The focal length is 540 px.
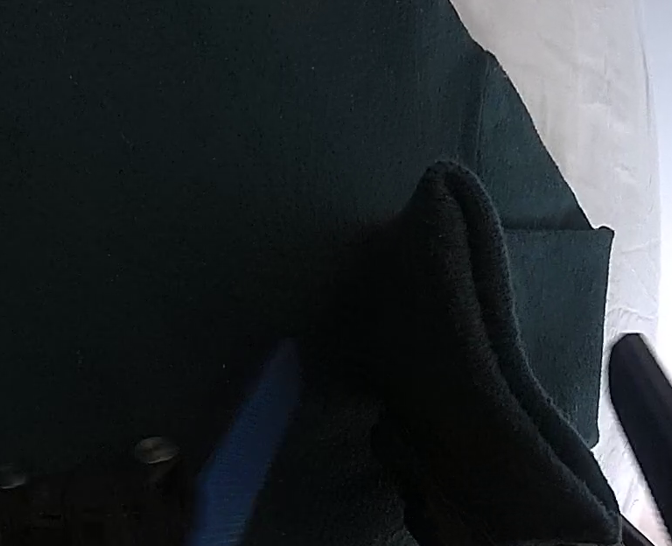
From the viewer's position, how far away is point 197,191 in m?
0.192

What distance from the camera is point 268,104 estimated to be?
0.210 metres

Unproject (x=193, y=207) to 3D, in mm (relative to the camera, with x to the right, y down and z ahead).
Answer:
(-52, -22, 191)

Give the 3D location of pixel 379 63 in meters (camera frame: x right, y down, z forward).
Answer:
(0.019, -0.101, 0.249)

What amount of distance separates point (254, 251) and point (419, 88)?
0.429 ft

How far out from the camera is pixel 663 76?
52.28 inches

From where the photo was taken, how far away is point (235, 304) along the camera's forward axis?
200mm

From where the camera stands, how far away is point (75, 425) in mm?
159

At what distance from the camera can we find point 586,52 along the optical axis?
0.477m

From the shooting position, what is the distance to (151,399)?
0.175 metres

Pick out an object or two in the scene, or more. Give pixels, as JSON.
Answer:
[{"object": "dark green knit sweater", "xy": [73, 31]}]

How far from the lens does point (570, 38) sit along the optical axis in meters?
0.447
